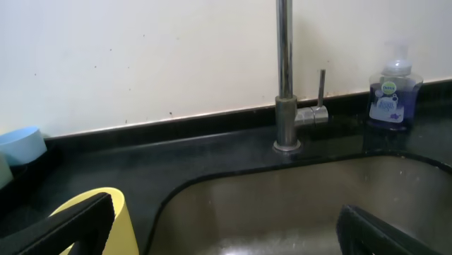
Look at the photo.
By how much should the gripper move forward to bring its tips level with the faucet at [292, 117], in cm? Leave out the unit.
29.7
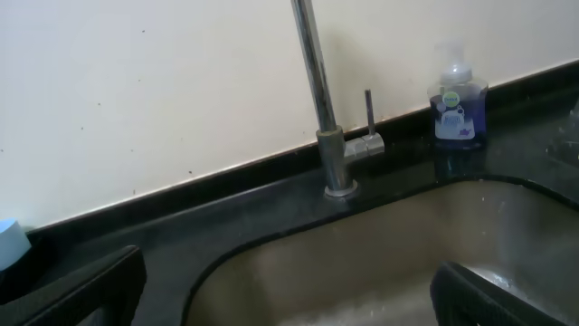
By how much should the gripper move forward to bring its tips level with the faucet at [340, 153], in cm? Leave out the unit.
30.3
